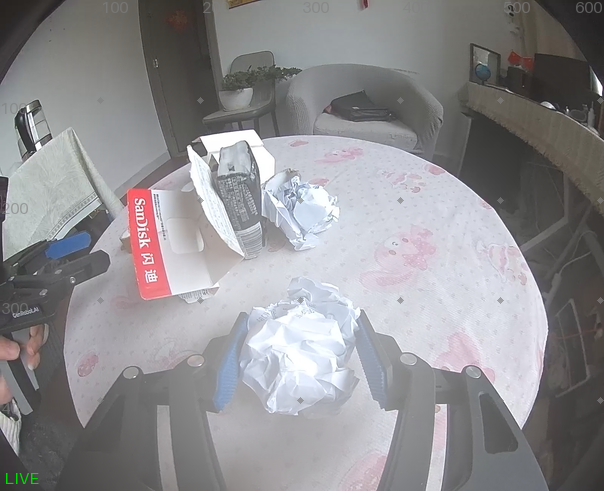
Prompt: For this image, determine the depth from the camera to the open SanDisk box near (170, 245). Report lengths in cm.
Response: Somewhere near 12.2 centimeters.

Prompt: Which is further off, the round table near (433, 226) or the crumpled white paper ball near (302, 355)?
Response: Probably the round table.

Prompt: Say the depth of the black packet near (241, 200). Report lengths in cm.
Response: 13.2 centimeters, roughly.

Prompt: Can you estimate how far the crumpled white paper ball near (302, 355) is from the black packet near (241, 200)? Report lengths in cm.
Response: The distance is about 9.2 centimeters.

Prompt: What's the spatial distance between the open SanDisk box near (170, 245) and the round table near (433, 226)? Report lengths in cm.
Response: Estimated: 20.8 centimeters.

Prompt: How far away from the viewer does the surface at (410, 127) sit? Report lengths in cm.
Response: Around 91.1 centimeters.

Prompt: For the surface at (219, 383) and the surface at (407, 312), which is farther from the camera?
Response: My answer is the surface at (407, 312).

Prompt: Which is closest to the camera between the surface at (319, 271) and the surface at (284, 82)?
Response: The surface at (319, 271), by the look of it.

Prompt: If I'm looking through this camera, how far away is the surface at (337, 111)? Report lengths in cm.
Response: Maybe 109.9 centimeters.

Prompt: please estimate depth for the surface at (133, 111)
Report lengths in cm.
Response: That's 141.0 centimeters.

